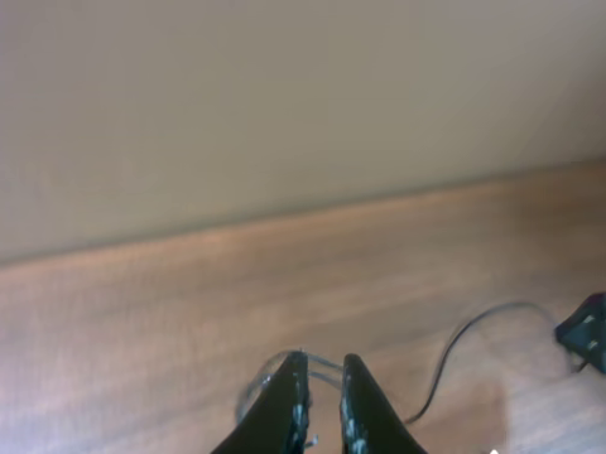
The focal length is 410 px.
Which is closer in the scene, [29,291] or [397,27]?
[397,27]

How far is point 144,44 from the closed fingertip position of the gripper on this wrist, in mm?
379

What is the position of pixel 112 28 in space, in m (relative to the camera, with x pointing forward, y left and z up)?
(0.363, 0.164, 0.172)

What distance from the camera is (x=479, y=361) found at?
490mm

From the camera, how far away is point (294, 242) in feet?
1.913

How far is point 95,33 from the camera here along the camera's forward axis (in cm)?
36.3

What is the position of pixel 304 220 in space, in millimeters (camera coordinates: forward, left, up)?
(612, -4, 10)

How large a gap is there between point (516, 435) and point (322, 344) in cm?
23.9

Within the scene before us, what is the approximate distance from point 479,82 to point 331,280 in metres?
0.332

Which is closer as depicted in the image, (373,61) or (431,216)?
(373,61)

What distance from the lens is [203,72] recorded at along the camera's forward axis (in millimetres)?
418

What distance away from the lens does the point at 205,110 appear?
45.1 cm

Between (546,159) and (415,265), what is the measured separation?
1.212 feet

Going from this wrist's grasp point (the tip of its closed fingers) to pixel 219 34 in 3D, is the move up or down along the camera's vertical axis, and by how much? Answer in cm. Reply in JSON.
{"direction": "up", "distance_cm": 21.6}

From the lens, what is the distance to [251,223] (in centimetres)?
59.9

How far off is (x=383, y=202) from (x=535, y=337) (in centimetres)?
28.9

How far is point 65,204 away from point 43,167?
60 millimetres

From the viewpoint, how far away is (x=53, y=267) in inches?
20.80

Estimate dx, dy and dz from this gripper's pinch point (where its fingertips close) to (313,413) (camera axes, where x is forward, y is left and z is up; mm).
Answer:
(343, -7, -166)

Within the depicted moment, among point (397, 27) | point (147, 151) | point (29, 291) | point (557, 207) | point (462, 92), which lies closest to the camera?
point (397, 27)

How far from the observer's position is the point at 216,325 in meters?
0.494

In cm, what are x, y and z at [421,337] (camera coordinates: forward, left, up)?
(50.4, -14.8, -13.8)

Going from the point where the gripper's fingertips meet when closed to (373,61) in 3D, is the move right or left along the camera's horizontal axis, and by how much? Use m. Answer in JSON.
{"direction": "right", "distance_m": 0.075}

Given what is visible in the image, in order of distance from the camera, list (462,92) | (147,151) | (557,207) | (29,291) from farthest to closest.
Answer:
(557,207) → (462,92) → (29,291) → (147,151)

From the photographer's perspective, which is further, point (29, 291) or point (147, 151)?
point (29, 291)

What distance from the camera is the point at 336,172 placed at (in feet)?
1.922

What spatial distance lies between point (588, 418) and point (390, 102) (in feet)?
1.470
